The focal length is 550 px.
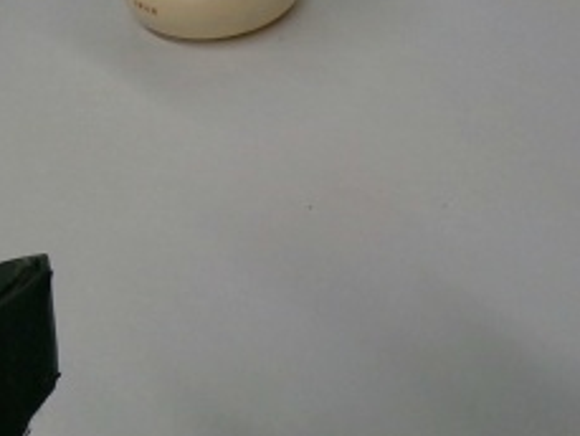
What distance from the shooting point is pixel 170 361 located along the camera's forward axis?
0.174 meters

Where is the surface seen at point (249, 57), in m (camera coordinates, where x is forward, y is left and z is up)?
(0.286, 0.021, 0.083)

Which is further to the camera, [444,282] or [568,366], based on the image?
[444,282]

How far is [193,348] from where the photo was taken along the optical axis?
176mm

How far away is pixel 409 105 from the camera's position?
254 millimetres

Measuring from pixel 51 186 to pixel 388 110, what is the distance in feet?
0.496

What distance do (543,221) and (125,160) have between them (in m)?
0.170

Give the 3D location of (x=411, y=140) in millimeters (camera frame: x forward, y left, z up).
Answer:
(237, -51, 33)

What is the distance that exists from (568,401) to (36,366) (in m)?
0.146

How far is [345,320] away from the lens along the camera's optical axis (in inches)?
7.11

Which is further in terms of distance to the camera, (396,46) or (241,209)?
(396,46)

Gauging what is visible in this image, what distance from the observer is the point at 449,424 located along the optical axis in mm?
156

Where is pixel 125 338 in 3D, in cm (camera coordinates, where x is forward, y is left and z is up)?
(18.0, 5.5, -4.0)

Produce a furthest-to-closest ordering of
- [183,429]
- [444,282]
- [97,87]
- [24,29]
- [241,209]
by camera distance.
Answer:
[24,29] → [97,87] → [241,209] → [444,282] → [183,429]

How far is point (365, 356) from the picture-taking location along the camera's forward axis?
6.75 inches

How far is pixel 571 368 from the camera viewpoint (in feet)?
0.544

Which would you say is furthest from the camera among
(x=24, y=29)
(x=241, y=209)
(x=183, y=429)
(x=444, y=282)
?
(x=24, y=29)

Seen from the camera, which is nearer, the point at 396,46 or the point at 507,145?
the point at 507,145

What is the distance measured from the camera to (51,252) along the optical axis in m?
0.205

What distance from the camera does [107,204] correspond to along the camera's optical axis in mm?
221

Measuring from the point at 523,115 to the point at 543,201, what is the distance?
0.051 metres

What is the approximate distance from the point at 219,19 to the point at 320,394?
19.9cm

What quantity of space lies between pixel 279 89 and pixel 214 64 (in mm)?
43
